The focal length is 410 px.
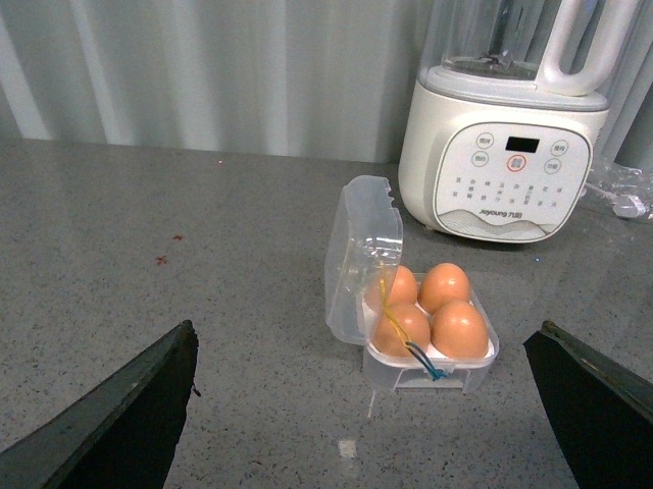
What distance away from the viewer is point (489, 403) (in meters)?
0.296

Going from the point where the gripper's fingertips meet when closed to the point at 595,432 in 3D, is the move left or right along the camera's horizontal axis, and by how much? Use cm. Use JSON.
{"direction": "right", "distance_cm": 4.4}

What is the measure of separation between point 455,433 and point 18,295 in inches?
15.30

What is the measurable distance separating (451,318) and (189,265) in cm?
26.9

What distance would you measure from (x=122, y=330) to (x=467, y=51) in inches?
18.96

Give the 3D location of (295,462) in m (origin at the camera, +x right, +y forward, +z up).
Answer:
(-0.019, 0.251, -0.131)

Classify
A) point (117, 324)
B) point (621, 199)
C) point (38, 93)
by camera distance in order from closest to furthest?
point (117, 324), point (621, 199), point (38, 93)

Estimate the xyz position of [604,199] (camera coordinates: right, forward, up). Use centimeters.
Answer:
(41.5, 60.2, 7.7)

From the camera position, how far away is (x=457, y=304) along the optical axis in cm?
30.1

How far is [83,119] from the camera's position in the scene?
706mm

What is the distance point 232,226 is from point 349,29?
1.171 feet

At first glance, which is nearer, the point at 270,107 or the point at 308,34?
the point at 308,34

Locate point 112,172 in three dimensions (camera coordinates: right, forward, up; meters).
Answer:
(-0.330, 0.626, 0.121)

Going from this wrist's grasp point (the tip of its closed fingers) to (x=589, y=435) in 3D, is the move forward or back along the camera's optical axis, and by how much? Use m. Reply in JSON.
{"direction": "back", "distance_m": 0.021}

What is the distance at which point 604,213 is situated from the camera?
60.4 cm

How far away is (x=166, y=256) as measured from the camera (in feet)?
1.429

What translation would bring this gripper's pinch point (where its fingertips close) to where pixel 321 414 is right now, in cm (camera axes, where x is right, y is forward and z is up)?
(-1.2, 17.9, -9.2)

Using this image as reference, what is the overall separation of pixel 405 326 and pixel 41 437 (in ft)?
0.795

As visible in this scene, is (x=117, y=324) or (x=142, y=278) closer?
(x=117, y=324)

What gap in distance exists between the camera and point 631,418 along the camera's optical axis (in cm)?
7.1

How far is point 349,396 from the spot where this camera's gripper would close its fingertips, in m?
0.210

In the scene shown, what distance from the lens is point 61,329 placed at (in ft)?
1.094

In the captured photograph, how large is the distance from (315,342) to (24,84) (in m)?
0.699

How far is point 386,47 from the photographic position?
0.618 meters

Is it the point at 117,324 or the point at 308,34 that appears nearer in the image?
the point at 117,324

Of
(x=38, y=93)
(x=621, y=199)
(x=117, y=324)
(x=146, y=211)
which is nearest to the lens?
(x=117, y=324)

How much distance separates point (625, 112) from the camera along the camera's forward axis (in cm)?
63.8
